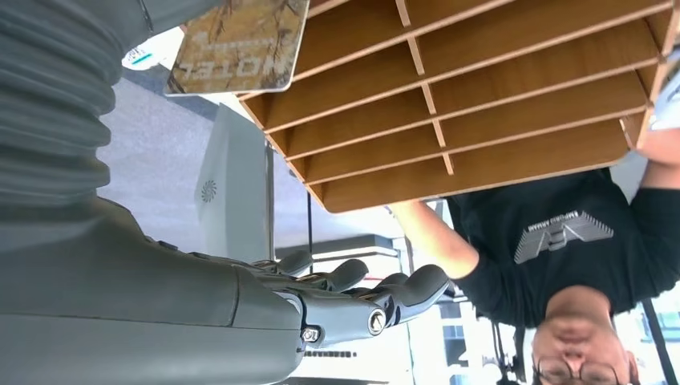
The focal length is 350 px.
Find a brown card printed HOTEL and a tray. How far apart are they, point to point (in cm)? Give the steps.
Brown card printed HOTEL: at (240, 39), depth ≈ 13.3 cm
Tray: at (482, 97), depth ≈ 17.9 cm
Difference across the image ≈ 11.3 cm
Depth difference = 17.9 − 13.3 = 4.6 cm
Distance = √(difference across the image² + depth difference²) = √(11.3² + 4.6²) = 12.2 cm
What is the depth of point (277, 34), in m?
0.13
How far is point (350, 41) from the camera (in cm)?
16.5
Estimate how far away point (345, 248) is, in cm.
551.7
